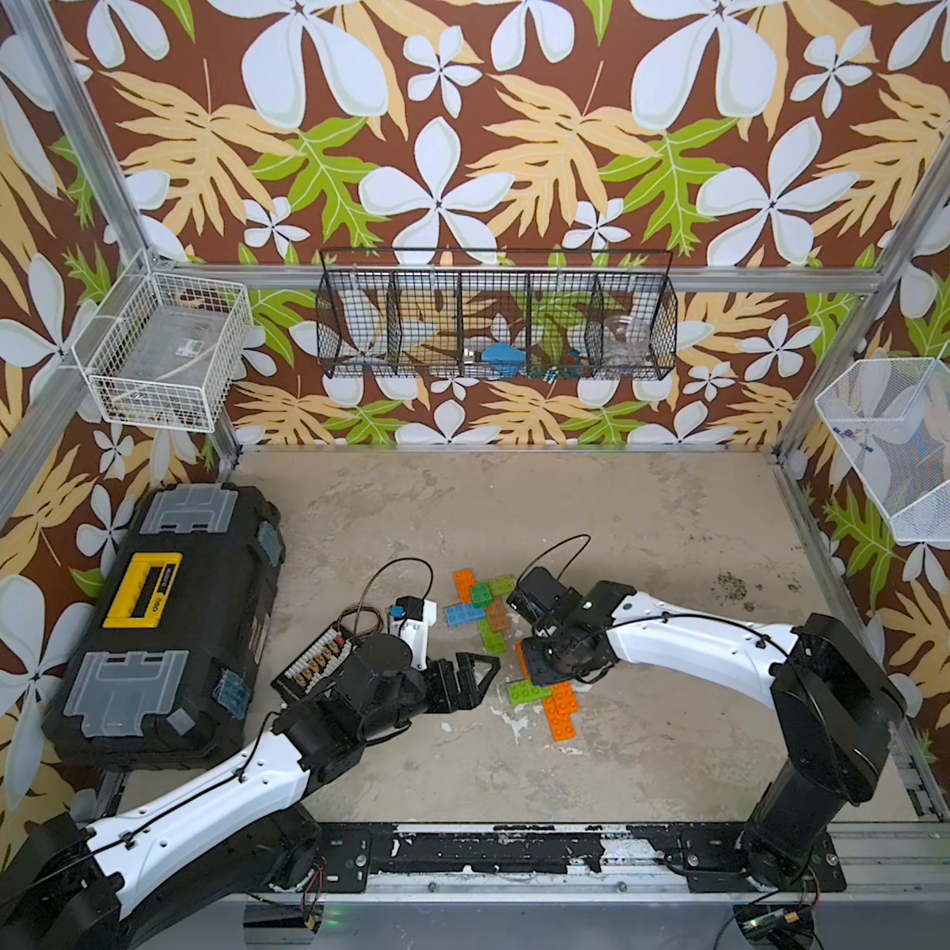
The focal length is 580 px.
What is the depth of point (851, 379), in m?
1.055
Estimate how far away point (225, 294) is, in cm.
94.2
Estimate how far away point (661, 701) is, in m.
0.904
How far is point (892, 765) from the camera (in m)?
0.844
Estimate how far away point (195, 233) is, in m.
0.911
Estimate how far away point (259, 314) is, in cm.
102.7
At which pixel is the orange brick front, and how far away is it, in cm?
(465, 579), 101.1 cm
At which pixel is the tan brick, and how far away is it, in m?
(498, 623), 0.955 m
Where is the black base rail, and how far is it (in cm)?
(706, 857), 75.8 cm
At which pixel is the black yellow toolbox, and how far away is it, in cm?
(182, 617), 79.3 cm
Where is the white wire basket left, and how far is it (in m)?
(161, 351), 0.867 m
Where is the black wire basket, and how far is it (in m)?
(579, 314), 0.993 m
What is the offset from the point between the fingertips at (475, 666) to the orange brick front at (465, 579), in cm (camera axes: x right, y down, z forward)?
-1.9, -9.2, 21.3
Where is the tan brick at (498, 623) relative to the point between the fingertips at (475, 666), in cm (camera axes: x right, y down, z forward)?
3.7, -2.7, 15.7
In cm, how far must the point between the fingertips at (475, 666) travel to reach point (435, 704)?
10.2
